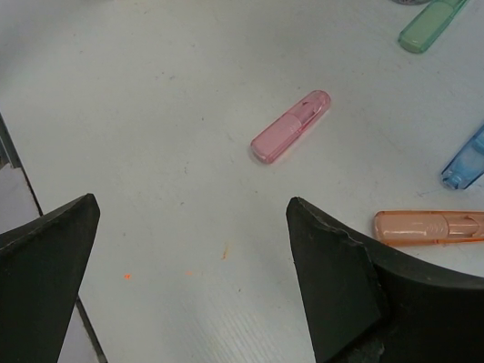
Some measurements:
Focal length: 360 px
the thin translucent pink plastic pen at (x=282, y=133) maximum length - 0.09 metres
